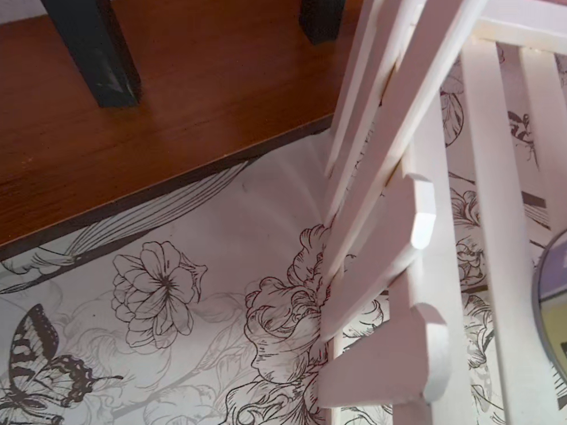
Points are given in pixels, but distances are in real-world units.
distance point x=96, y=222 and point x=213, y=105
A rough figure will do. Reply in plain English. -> That's roughly 11 centimetres.
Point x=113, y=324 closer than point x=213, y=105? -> Yes
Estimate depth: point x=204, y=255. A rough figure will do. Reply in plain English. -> 26 centimetres from the camera.
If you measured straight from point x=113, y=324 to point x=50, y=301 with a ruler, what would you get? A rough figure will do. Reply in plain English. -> Just about 4 centimetres.
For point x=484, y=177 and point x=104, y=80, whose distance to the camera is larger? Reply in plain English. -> That would be point x=104, y=80.
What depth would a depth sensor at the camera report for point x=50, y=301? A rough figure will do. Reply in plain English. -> The camera is 25 centimetres from point x=50, y=301.
